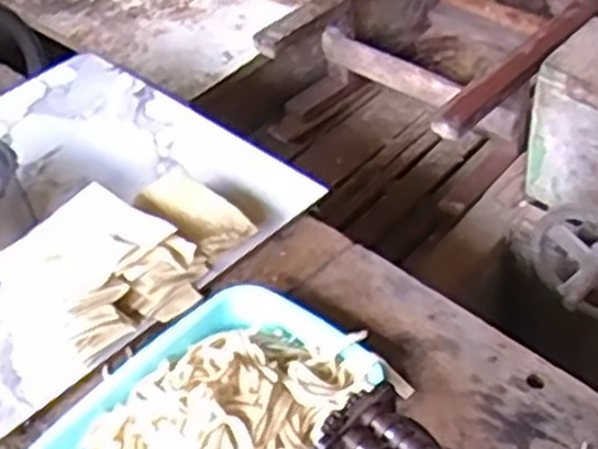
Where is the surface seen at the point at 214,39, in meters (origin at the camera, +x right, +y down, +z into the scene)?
(-0.146, -0.345, 1.712)

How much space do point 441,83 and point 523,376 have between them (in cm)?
84.3

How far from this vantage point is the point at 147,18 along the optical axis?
5.907ft

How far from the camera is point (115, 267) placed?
89.0 centimetres

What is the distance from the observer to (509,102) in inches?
57.64

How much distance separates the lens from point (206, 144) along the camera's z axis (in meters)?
1.141

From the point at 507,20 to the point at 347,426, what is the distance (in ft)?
4.692

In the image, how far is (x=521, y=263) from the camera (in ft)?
4.167

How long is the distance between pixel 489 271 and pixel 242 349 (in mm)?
577

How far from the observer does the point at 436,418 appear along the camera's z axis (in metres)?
0.805

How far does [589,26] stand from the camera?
111.2 cm

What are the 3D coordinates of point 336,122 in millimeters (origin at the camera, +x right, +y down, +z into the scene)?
(88, -202, 1776)

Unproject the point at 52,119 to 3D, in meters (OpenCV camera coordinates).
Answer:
(-0.320, -0.134, 1.233)

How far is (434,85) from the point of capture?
5.173 ft

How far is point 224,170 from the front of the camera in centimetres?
110.6
